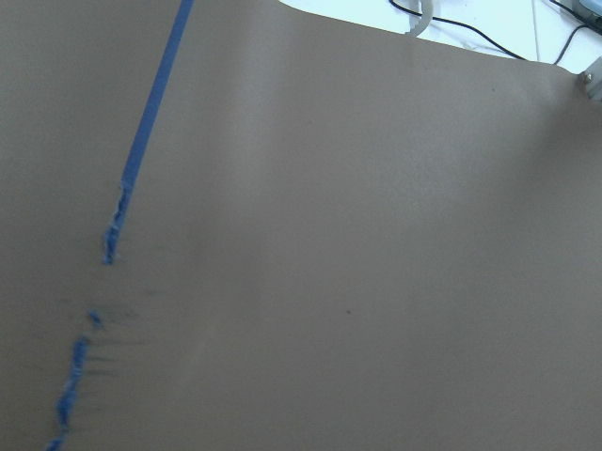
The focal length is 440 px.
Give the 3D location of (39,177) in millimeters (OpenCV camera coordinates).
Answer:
(-180, -35, 300)

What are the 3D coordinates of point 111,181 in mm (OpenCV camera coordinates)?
(-133, -32, 306)

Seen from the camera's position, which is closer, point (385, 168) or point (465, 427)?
point (465, 427)

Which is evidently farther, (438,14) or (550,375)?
(438,14)

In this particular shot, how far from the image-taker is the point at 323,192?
1.078ft

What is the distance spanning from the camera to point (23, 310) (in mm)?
268

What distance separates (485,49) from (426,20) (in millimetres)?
89

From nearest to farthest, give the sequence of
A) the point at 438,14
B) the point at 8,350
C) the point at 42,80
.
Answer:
the point at 8,350 → the point at 42,80 → the point at 438,14

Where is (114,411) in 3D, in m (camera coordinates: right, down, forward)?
(-0.109, 0.107, 0.255)

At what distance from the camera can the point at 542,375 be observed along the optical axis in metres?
0.30

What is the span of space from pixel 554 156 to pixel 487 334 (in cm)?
17.4

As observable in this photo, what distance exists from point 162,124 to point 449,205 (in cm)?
22.8

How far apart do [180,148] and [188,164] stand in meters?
0.01

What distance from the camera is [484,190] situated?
0.35m

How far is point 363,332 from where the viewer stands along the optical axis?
11.58 inches

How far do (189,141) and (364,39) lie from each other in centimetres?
18.5

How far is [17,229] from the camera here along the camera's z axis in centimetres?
28.5

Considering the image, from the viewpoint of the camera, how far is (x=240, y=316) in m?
0.29

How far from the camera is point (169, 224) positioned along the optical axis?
0.989 ft

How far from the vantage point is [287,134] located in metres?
0.34

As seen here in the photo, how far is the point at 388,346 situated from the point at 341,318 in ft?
0.12

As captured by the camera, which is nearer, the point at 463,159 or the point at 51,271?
the point at 51,271

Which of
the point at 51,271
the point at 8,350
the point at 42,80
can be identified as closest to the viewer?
the point at 8,350
